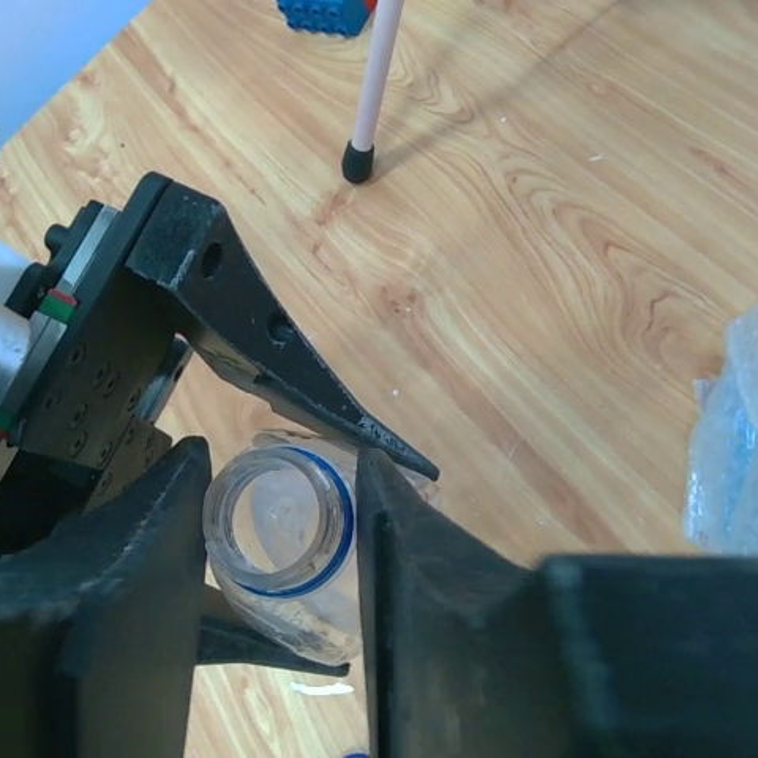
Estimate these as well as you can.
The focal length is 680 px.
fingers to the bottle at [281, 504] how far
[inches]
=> 0.4 in
